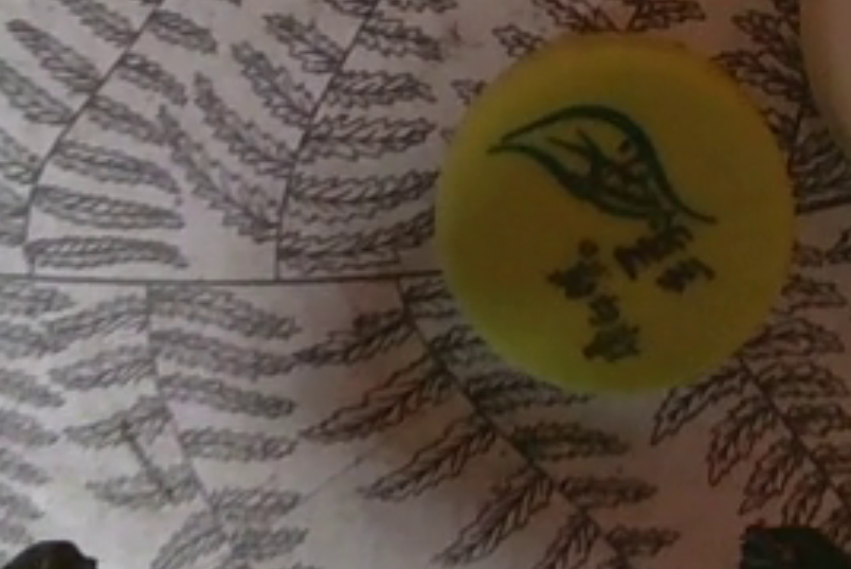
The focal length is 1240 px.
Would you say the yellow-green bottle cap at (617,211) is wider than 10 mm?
Yes.
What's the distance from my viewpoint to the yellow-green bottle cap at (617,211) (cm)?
10.0 cm.
